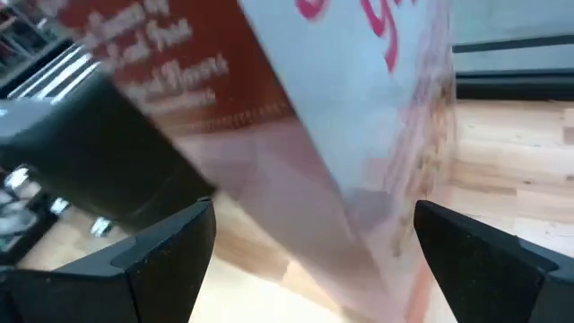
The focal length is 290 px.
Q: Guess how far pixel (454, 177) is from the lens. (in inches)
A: 9.4 in
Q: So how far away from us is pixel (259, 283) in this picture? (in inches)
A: 9.6 in
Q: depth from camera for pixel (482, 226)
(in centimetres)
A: 8.2 cm
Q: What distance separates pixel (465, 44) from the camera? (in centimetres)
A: 32.7 cm
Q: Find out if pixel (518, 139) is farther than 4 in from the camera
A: Yep
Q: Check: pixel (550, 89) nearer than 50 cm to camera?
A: Yep
